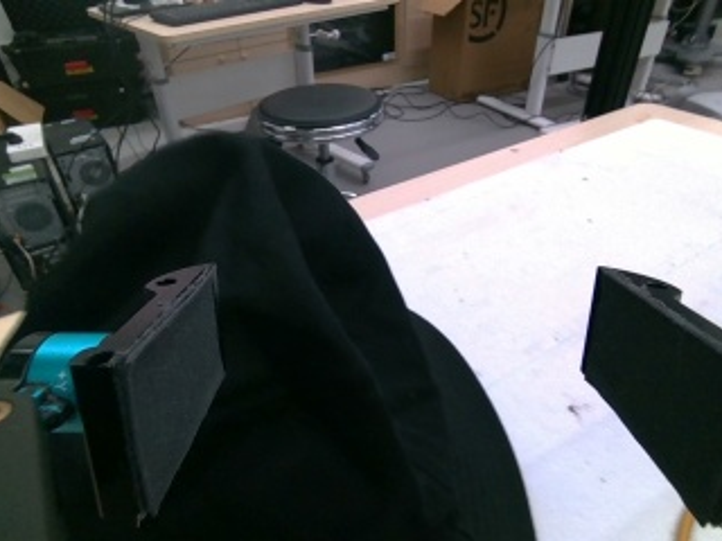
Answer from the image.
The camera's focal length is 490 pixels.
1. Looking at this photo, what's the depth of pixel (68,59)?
7.4 feet
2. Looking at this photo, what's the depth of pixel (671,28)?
10.5 feet
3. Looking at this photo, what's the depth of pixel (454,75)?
8.6 feet
